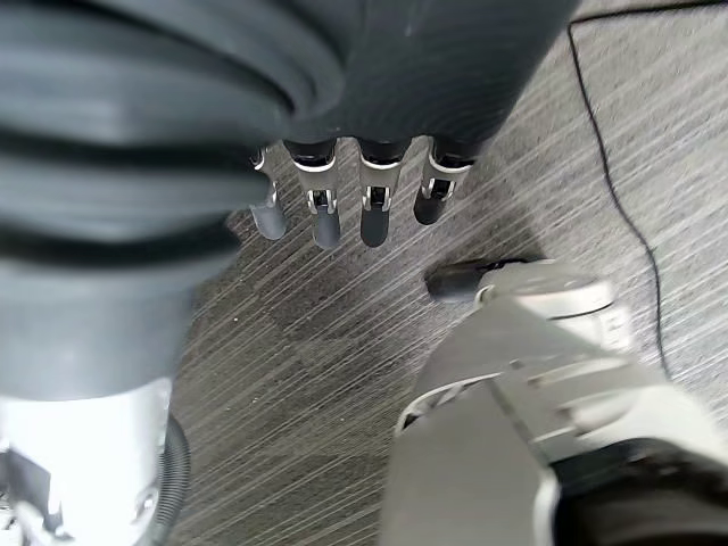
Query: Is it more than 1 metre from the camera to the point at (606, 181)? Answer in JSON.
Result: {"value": false}
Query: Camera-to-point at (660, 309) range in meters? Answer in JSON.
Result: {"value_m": 0.54}
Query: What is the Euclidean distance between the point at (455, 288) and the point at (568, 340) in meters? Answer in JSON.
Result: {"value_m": 0.37}
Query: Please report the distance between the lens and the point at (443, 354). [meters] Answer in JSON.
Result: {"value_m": 0.25}
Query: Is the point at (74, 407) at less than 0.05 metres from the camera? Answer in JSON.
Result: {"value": false}
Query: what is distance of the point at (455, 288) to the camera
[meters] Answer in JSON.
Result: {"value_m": 0.59}
